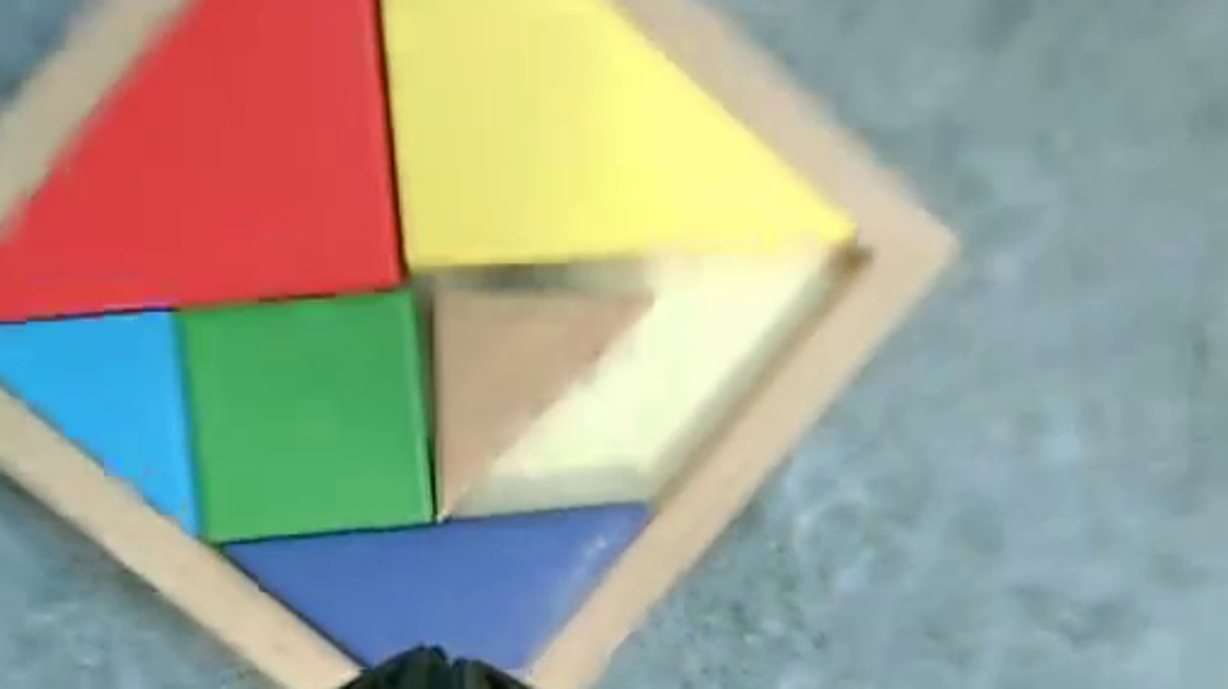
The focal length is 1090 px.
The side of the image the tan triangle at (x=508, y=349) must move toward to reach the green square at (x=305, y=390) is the left.
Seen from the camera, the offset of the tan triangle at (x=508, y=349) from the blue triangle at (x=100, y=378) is 60mm to the right, 5mm up and 4mm forward.
